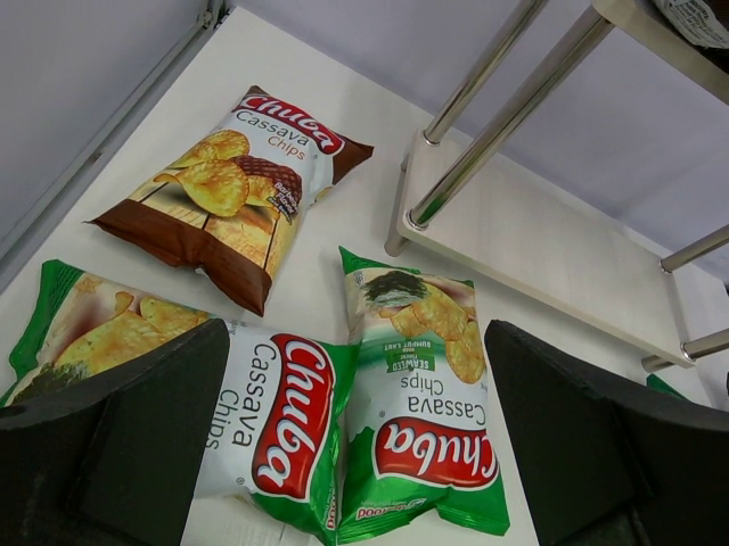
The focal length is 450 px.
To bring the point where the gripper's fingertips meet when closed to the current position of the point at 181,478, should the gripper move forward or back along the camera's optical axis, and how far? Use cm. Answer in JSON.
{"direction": "back", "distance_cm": 3.7}

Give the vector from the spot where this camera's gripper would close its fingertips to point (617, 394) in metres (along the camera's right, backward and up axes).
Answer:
(0.051, 0.063, -0.004)

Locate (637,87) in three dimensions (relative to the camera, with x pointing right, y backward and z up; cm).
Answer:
(41.8, -67.6, 29.3)

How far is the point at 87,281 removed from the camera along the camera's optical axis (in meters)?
0.34

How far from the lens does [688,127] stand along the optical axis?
0.71 meters

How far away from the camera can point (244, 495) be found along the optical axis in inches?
12.42

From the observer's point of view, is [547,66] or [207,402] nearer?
[207,402]

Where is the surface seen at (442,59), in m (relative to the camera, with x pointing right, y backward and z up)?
(0.121, -0.702, 0.346)

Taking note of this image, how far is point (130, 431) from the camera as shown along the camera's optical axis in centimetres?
8.7

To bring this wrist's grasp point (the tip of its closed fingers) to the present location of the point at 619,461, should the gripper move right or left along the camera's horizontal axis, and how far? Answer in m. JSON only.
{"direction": "right", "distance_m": 0.046}

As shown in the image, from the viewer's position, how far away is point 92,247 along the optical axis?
16.13 inches

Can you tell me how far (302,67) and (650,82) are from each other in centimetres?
53.1

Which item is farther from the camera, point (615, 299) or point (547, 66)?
point (615, 299)

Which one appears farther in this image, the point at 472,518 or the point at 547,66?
the point at 472,518

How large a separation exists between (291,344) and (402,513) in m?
0.17

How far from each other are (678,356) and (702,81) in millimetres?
463

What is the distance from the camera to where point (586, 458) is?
87mm

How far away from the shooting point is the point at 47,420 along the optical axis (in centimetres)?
6.9

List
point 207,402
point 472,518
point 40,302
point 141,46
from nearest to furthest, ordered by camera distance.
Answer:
point 207,402, point 40,302, point 472,518, point 141,46

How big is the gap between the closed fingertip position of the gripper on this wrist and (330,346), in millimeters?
261

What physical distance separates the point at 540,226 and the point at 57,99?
1.944 ft

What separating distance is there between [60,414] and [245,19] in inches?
29.30

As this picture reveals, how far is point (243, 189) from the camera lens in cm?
41.8

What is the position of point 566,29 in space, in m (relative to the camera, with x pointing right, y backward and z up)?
(0.288, -0.630, 0.357)

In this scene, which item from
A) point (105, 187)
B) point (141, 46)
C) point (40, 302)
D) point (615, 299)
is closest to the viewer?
point (40, 302)

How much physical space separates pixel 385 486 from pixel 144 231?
0.30 metres

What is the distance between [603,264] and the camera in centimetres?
65.5
